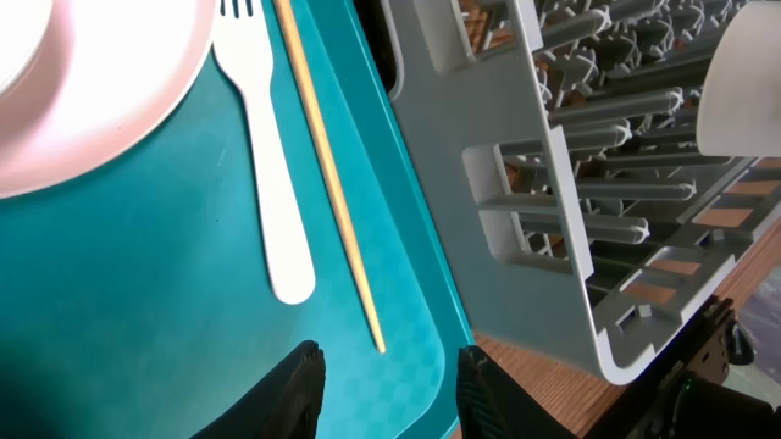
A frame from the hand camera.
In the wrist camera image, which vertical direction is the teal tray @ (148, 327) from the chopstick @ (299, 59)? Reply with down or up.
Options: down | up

down

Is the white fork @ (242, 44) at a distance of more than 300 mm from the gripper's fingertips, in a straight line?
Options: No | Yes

No

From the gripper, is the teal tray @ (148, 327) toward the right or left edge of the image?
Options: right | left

left

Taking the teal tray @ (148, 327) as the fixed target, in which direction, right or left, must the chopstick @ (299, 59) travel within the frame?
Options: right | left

left

